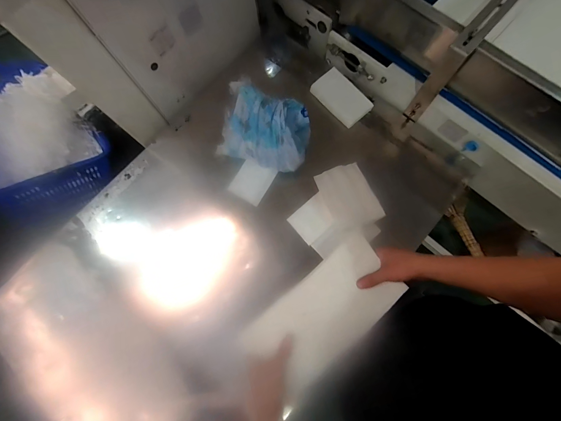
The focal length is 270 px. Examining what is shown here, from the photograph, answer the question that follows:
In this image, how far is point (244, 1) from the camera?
72.4 cm

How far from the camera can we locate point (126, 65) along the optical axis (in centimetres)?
60.8

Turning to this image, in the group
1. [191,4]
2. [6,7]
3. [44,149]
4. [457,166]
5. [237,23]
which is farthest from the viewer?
[44,149]

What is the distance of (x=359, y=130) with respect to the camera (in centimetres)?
75.8

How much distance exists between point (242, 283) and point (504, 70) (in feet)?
2.293

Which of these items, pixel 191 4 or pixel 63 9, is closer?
pixel 63 9

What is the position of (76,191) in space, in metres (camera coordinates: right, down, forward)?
(-0.939, -0.084, 1.248)

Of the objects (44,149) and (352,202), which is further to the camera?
(44,149)

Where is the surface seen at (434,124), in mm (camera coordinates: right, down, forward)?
(393, -218, 678)

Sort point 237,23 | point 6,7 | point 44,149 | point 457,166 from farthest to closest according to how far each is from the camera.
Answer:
point 44,149 → point 237,23 → point 457,166 → point 6,7

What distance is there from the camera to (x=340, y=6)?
0.680 m

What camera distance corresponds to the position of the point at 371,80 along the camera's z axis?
2.312 ft

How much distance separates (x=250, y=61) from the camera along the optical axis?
2.656ft

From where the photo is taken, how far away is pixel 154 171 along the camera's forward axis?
0.726 metres

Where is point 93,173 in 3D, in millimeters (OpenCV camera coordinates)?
(-872, -170, 1267)

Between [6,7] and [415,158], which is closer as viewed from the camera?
[6,7]

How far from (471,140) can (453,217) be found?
2.540 feet

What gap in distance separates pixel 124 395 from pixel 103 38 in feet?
2.645

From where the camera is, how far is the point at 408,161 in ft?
2.406

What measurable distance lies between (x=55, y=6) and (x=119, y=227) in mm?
448

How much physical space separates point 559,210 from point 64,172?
5.475 ft

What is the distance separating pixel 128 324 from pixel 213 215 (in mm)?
361

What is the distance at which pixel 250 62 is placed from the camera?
81.1cm
